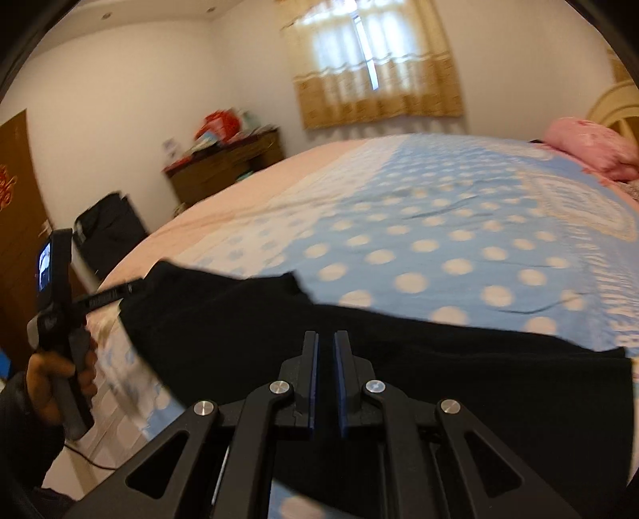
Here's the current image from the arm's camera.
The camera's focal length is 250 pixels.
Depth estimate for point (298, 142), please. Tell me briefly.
From the viewpoint of this photo, point (298, 142) is 90.9 in away.
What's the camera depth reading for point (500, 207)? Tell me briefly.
Point (500, 207) sits 11.9 in from the camera.
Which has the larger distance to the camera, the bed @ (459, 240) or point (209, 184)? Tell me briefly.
Of the bed @ (459, 240) and point (209, 184), the one sitting further away is point (209, 184).
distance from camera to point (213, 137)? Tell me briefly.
In camera coordinates, point (213, 137) has a depth of 74.6 in.
